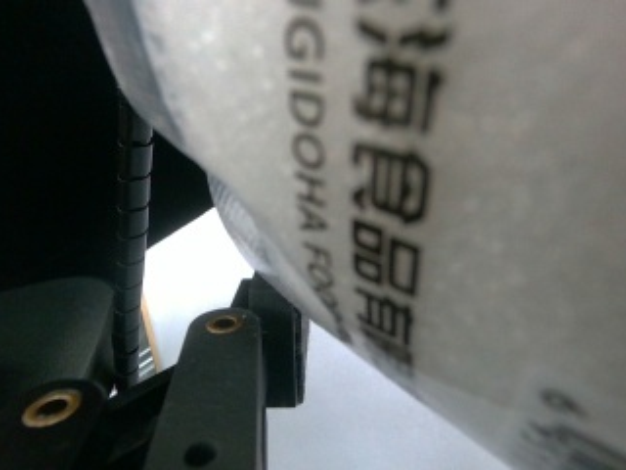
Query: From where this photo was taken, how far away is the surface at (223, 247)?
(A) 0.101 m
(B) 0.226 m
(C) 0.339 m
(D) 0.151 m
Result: (C) 0.339 m
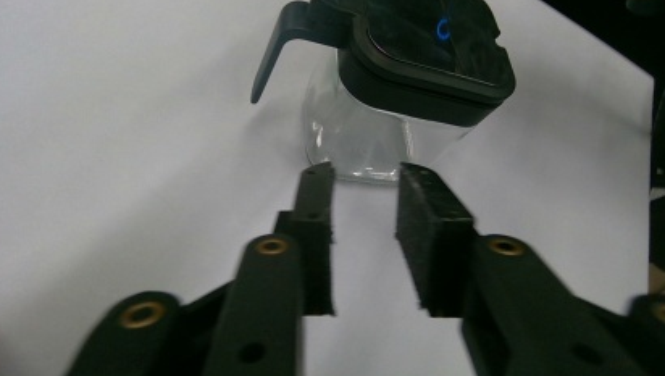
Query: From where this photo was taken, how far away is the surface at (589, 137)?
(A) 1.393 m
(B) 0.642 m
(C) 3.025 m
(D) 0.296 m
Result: (D) 0.296 m
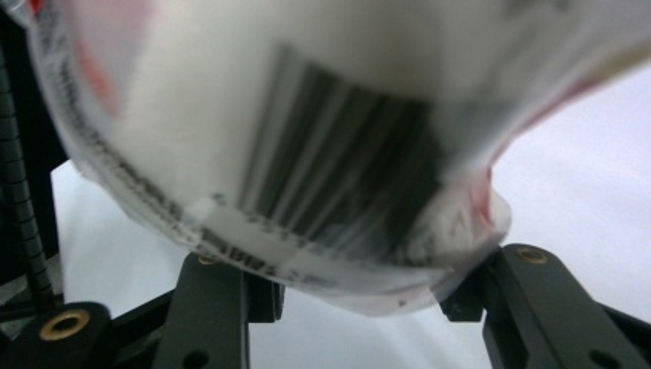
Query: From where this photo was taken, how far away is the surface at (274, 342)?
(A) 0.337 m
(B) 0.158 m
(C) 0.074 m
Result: (B) 0.158 m
